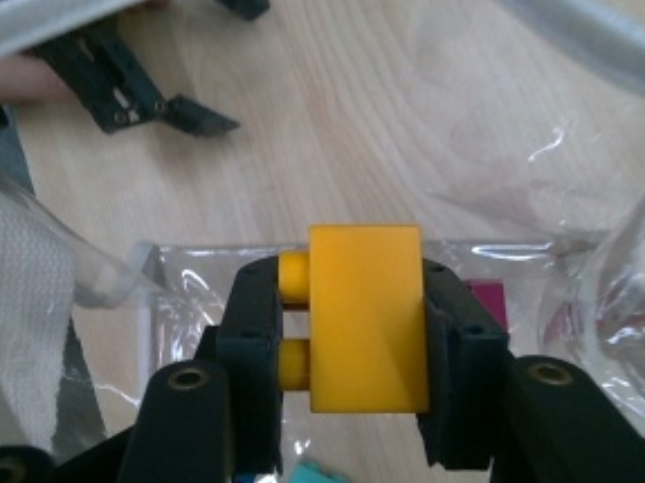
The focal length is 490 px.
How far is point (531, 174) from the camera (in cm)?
27.8
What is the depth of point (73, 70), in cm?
23.3
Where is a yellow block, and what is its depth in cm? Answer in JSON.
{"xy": [365, 263], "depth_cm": 9.2}
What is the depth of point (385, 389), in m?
0.087
